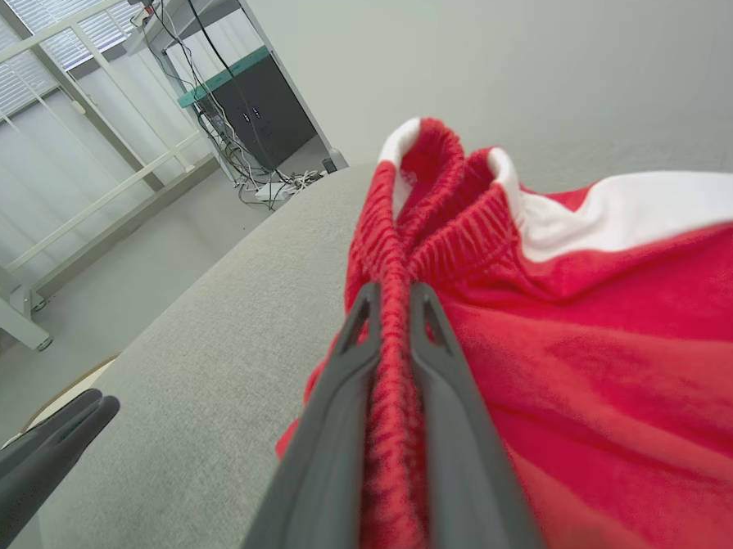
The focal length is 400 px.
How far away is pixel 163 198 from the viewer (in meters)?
2.292

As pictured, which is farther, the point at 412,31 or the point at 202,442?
the point at 412,31

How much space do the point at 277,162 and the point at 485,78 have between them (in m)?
1.362

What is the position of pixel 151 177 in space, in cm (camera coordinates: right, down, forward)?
(-120.1, -54.5, 234.4)

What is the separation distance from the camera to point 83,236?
7.368 feet

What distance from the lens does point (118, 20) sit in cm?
211.5

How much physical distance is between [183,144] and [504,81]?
6.941 feet

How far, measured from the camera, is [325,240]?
386mm

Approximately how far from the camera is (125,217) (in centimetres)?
222.1

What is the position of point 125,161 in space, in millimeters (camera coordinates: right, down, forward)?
(-1320, -623, 2296)

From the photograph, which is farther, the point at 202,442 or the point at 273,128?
the point at 273,128

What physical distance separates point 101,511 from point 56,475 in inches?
4.10

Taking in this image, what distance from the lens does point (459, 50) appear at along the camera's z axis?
0.634m

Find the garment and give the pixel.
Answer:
(657,326)

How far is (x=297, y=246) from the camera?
1.327 feet

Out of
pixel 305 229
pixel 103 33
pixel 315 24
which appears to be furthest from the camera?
pixel 103 33

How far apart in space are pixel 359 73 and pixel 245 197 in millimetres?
1251

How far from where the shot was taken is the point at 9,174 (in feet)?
6.578
